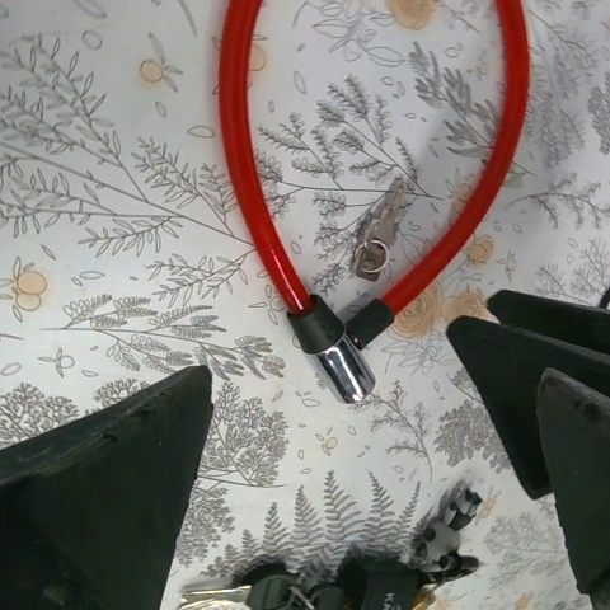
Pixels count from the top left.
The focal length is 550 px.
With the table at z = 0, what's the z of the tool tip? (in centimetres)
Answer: 13.4 cm
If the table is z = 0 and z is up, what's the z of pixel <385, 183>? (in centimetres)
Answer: 0.0 cm
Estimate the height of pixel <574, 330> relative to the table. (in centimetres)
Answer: 8.0 cm
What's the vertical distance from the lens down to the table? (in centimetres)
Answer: 25.1 cm
